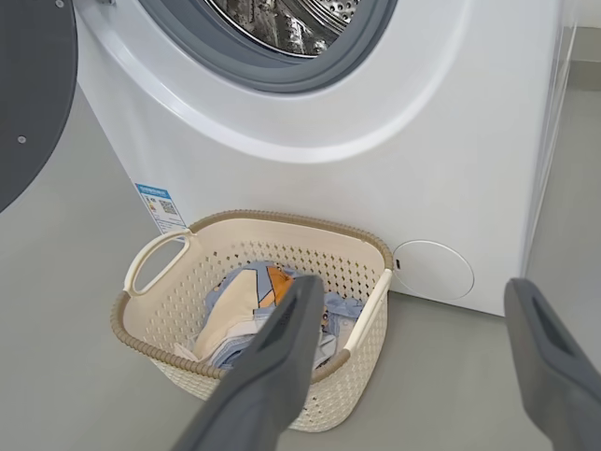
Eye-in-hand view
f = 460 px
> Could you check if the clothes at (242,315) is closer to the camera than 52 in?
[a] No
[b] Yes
[b]
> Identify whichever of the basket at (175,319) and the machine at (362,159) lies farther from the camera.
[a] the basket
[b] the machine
[a]
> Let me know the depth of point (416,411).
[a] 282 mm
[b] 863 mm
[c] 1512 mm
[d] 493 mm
[d]
